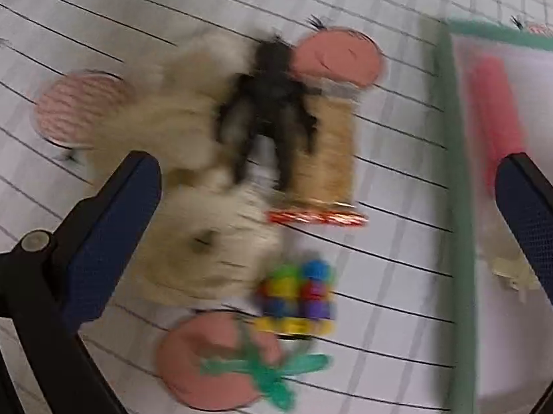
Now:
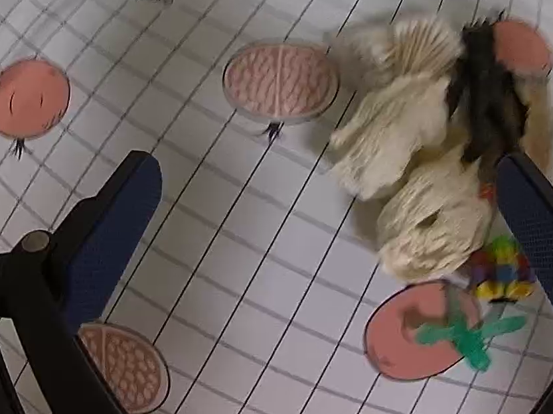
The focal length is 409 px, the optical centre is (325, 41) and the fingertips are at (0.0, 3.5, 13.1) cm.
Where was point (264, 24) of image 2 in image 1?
[76, 55]
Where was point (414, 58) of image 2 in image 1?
[187, 78]
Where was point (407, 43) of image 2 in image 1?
[182, 64]
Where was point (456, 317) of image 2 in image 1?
[251, 350]
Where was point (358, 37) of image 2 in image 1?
[148, 61]
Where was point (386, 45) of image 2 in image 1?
[165, 67]
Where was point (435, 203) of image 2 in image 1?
[202, 228]
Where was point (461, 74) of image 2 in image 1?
[237, 91]
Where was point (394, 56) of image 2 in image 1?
[167, 77]
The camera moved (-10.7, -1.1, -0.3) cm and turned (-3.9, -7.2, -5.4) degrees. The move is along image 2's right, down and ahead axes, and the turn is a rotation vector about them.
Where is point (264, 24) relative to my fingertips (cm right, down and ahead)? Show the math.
Match in image 1: (76, 55)
Lens distortion: too large to triangulate
Estimated depth ≈ 28.3 cm
Right of the camera = (x - centre x) × depth / focal length = (264 - 325) × 28.3 / 409 = -4.2 cm
Down from the camera = (y - centre y) × depth / focal length = (24 - 41) × 28.3 / 409 = -1.2 cm
Offset = (right, down, depth) - fingertips = (-4.2, -1.2, 28.3) - (0.0, 3.5, 13.1) = (-4.2, -4.7, 15.2) cm
Between the fingers? no
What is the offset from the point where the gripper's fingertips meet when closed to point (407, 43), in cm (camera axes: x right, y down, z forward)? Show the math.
Match in image 1: (182, 64)
Lens distortion: small
Corrected for the turn = (182, 64) rotated by (3.9, 7.2, 5.4) degrees = (237, 25)
Parallax in x = 237 - 407 = -170 px
Pixels from centre = 237 - 325 = -88 px
Depth = (focal length × move right - pixels from centre × move ahead) / parallax = (409 × (-10.7) - (-88) × (-0.3)) / (-170) = (-4376.3 - 26.4) / (-170) = -4402.7 / (-170) = 25.9 cm
Right of the camera = (x - centre x) × depth / focal length = (407 - 325) × 25.9 / 409 = 5.2 cm
Down from the camera = (y - centre y) × depth / focal length = (43 - 41) × 25.9 / 409 = 0.1 cm
Offset = (right, down, depth) - fingertips = (5.2, 0.1, 25.9) - (0.0, 3.5, 13.1) = (5.2, -3.4, 12.8) cm
Between the fingers? no
